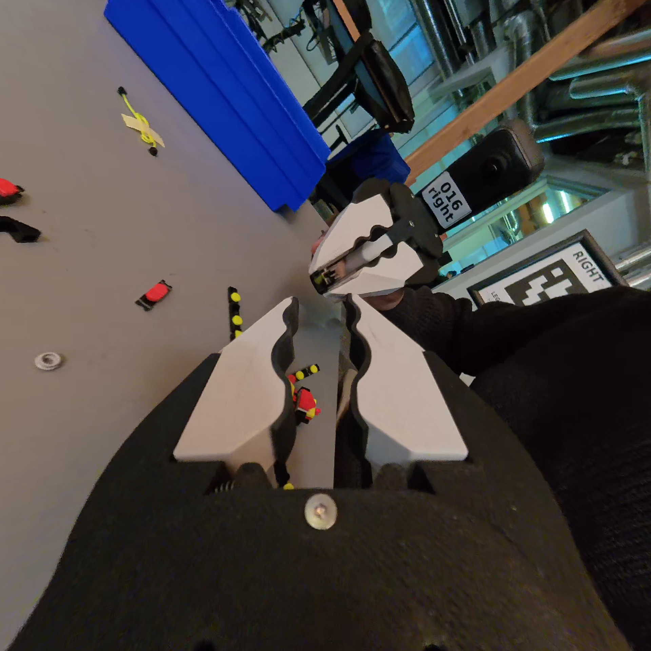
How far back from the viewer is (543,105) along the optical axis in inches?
117.52

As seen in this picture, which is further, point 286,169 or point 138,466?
point 286,169

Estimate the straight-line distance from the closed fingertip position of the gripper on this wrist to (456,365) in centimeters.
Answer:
34.4

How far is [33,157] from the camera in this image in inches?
6.35

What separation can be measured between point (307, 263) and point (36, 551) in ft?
1.267

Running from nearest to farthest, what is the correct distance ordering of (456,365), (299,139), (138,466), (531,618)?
(531,618), (138,466), (299,139), (456,365)

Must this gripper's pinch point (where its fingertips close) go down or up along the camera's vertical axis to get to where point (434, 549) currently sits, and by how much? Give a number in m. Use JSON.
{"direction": "down", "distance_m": 0.052}

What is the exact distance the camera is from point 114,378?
139mm

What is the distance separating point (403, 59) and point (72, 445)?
679.8cm

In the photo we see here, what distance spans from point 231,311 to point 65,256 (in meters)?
0.104

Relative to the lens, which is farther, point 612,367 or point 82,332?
point 612,367

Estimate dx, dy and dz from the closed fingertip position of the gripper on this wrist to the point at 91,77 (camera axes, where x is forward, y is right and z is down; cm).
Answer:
(8.4, -20.3, -20.0)

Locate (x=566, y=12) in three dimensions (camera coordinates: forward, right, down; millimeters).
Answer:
(2531, 2236, -2899)

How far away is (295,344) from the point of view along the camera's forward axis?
0.947ft

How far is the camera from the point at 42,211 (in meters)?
0.150

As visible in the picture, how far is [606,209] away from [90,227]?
140.31 inches

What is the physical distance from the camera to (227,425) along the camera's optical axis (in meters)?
0.070

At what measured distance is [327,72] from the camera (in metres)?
4.713

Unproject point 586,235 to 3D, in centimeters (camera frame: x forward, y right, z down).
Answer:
(72.0, 68.8, -23.6)

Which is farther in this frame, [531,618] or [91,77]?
[91,77]

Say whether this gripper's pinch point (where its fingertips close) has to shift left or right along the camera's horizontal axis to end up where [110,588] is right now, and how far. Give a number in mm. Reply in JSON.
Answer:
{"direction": "left", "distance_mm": 33}

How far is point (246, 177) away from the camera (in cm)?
39.2

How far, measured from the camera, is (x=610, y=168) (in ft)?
8.581

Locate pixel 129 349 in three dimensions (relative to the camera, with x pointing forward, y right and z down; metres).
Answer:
(0.152, -0.109, 0.013)

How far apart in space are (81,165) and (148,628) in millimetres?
252

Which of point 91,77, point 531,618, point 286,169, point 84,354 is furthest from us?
point 286,169

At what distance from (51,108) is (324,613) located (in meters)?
0.306
